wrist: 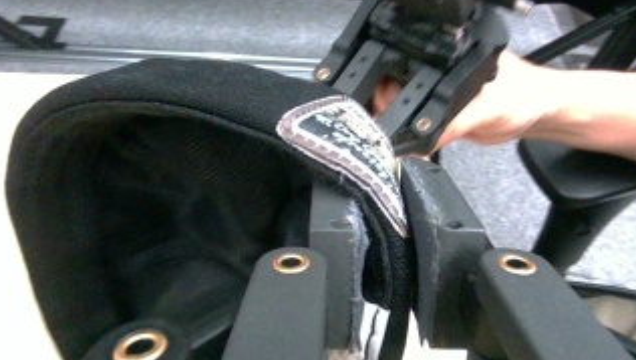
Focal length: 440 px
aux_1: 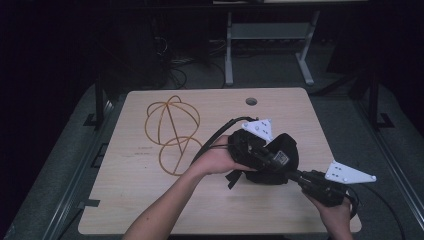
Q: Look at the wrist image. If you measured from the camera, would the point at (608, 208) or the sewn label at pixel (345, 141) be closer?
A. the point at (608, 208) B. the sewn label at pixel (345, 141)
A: B. the sewn label at pixel (345, 141)
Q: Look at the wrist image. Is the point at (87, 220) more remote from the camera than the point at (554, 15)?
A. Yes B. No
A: B. No
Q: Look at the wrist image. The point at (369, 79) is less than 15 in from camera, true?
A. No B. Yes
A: B. Yes
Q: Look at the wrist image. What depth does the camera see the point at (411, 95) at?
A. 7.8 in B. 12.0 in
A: A. 7.8 in
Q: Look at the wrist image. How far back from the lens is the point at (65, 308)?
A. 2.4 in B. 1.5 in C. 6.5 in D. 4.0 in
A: C. 6.5 in
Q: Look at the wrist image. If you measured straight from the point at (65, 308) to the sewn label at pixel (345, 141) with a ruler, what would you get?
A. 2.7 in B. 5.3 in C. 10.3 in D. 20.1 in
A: B. 5.3 in
